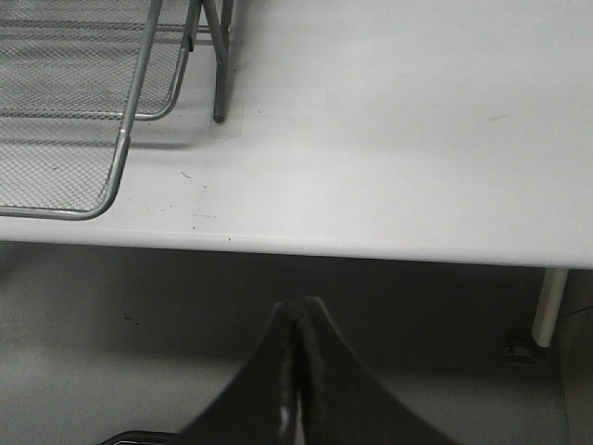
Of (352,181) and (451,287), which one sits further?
(451,287)

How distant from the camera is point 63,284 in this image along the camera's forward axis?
1.150m

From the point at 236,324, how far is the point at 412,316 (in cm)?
40.1

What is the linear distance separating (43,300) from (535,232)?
45.14 inches

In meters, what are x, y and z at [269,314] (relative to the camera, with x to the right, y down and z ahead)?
(-0.057, 0.239, 1.061)

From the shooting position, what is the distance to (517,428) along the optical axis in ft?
3.033

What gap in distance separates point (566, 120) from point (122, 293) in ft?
3.337

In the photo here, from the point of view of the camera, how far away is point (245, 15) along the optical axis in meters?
0.457

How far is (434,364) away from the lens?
983mm

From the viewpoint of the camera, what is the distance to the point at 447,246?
35.8 centimetres

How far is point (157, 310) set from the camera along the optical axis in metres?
1.099

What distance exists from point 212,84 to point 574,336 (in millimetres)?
813

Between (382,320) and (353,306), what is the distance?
0.069m

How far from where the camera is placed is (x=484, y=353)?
979 millimetres

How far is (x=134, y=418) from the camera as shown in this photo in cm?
102.4

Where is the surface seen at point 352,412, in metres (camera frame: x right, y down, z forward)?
(0.008, 0.029, 0.066)

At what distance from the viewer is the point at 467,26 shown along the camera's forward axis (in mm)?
435

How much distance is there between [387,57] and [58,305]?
1041 mm

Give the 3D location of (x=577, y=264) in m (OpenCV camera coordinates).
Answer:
(0.217, 0.040, 0.352)

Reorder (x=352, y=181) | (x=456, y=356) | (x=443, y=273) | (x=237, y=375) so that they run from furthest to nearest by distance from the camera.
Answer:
(x=443, y=273), (x=456, y=356), (x=352, y=181), (x=237, y=375)

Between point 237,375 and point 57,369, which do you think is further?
point 57,369

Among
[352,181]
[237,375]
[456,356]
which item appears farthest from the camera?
[456,356]

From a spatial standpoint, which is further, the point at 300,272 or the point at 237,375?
the point at 300,272
